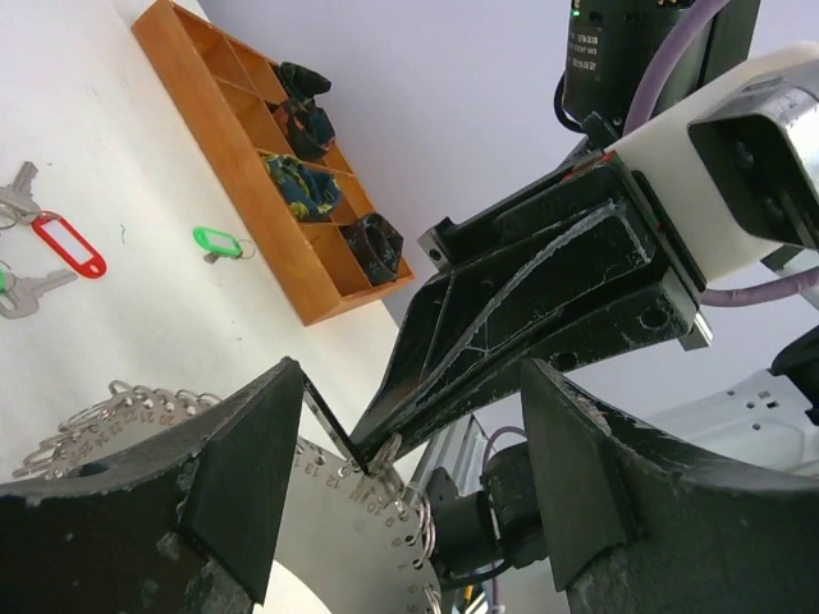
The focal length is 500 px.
Give me the fingertip distance to the red-tagged key at (53, 229).
A) 53.4 cm
B) 27.0 cm
C) 105.7 cm
B

